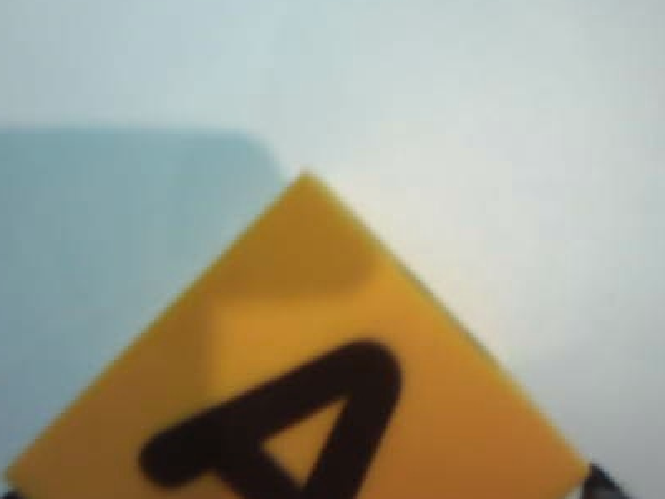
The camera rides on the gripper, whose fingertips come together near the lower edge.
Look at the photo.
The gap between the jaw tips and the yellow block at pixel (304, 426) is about 0.011 m.
